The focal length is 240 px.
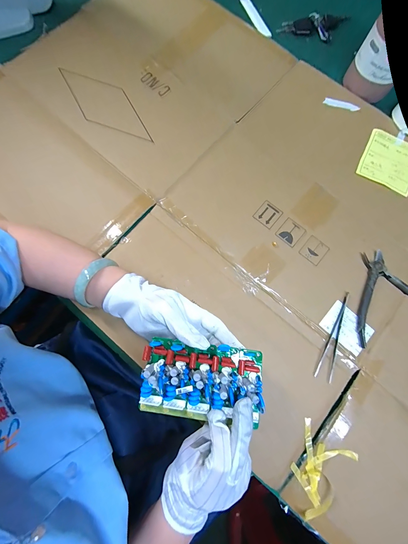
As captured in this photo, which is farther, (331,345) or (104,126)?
(104,126)

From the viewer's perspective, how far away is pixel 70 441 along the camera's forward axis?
26.0 centimetres

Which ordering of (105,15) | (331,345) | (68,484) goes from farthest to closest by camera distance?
(105,15) → (331,345) → (68,484)

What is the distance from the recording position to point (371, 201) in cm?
40.7

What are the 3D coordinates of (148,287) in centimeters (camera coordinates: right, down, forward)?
(-6.9, 1.9, 29.4)

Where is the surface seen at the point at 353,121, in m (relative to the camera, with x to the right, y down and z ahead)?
(0.275, -0.277, 0.438)

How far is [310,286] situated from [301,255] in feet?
0.169

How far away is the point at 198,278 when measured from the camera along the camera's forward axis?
368 mm

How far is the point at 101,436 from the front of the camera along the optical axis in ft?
0.950

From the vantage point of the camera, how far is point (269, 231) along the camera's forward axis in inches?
15.14

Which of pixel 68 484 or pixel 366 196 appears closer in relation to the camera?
pixel 68 484

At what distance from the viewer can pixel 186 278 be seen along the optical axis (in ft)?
1.202

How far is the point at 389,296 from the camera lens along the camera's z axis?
0.367 meters

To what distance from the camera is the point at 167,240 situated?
37.7 cm

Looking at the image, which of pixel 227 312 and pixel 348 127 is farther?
pixel 348 127

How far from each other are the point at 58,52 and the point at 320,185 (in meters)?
0.534

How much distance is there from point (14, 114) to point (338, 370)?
2.227 ft

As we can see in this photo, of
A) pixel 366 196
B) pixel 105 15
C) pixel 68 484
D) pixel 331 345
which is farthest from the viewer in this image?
pixel 105 15

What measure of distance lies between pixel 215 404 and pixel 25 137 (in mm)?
525

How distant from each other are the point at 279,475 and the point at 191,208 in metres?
0.399

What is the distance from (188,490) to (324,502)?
202 mm

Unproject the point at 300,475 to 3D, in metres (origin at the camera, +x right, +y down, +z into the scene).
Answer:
(0.126, 0.266, 0.310)

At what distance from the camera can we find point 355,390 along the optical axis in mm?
336
